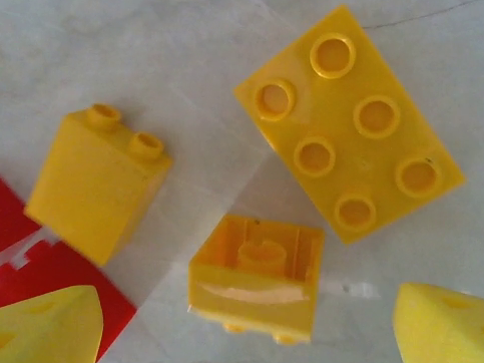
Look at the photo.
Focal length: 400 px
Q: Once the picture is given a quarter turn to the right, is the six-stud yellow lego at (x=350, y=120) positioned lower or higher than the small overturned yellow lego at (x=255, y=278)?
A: lower
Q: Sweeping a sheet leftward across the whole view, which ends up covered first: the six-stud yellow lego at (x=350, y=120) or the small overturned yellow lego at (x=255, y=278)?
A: the six-stud yellow lego
